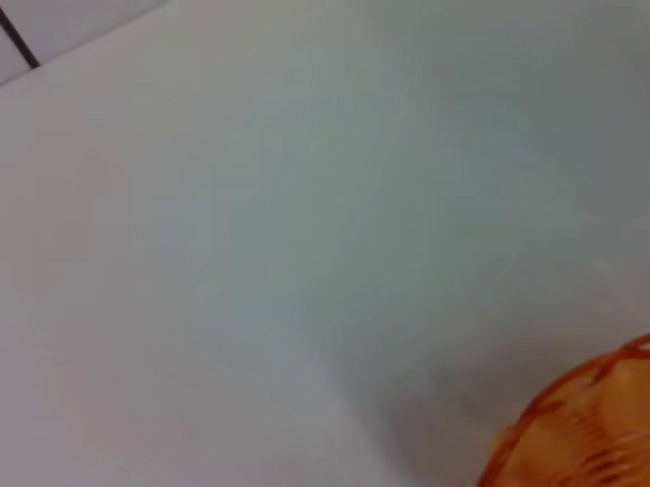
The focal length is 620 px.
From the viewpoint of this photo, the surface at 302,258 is 23 cm away.
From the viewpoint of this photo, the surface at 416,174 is 24 cm away.
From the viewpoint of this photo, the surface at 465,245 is 24 cm away.
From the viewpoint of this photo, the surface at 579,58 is 26 cm away.
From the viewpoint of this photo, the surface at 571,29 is 26 cm away.
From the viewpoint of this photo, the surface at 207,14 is 27 cm away.
